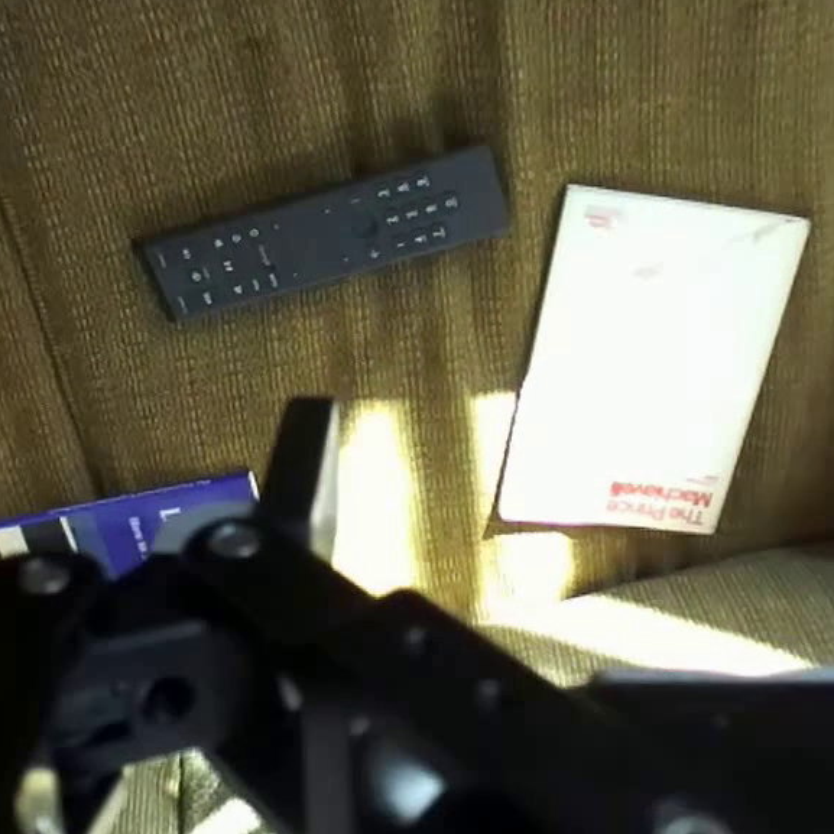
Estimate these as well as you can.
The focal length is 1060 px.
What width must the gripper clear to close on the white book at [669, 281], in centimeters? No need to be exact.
12cm.
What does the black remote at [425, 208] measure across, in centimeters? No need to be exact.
4cm.
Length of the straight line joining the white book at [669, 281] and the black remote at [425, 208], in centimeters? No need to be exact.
13cm.
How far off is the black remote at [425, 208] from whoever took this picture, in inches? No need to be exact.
19in.
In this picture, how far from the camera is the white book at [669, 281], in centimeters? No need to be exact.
53cm.
